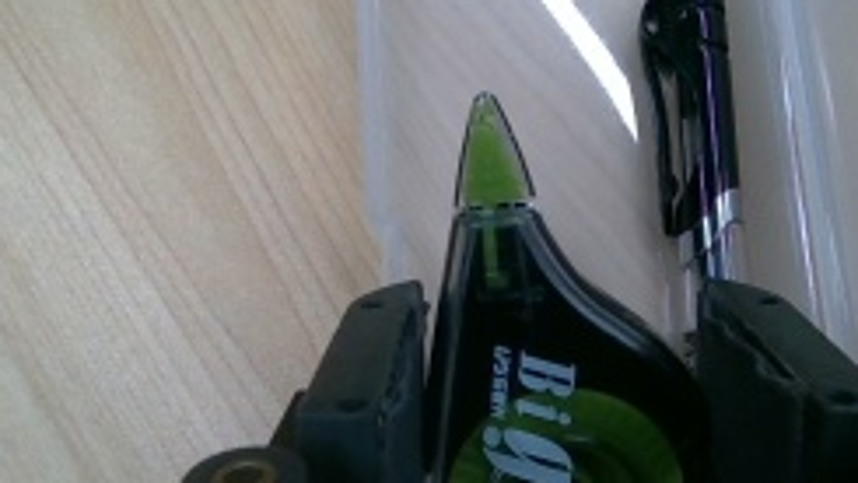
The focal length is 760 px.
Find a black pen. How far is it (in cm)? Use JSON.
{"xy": [695, 92], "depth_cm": 14.0}
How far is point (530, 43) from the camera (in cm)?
14.8
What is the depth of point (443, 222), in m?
0.141
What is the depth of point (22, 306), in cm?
13.3
